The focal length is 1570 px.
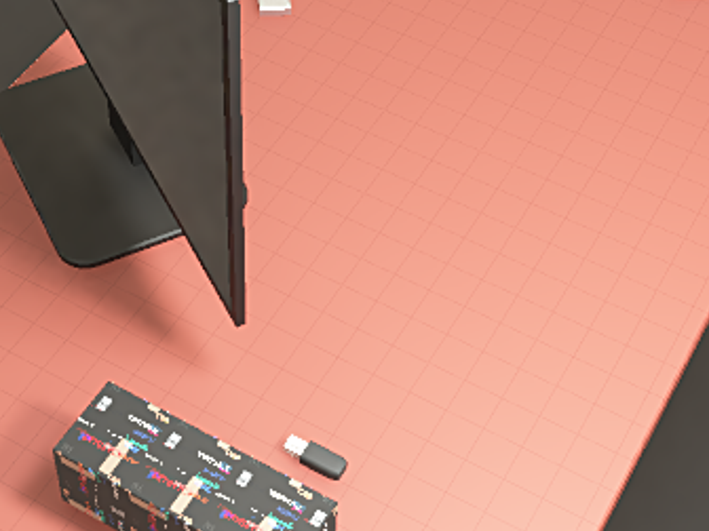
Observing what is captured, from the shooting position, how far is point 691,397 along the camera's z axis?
6.516ft

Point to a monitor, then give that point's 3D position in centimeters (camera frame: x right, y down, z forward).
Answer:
[117,15], at (-17.8, -18.7, 116.2)

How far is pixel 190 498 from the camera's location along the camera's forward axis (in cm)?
107.6

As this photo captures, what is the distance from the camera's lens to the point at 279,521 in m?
1.069

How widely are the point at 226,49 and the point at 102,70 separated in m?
0.362

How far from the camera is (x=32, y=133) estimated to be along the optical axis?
135.9 cm

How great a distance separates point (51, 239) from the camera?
1290 millimetres

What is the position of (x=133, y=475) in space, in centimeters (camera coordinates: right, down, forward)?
(-15.2, 14.4, 108.5)

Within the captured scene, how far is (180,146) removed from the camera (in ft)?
3.684

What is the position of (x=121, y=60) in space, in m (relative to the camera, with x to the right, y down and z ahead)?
(-0.180, -0.159, 1.199)

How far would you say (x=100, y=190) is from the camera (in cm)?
132.2

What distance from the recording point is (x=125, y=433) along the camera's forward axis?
3.628ft

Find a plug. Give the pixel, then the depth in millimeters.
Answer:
(317, 458), 1167 millimeters
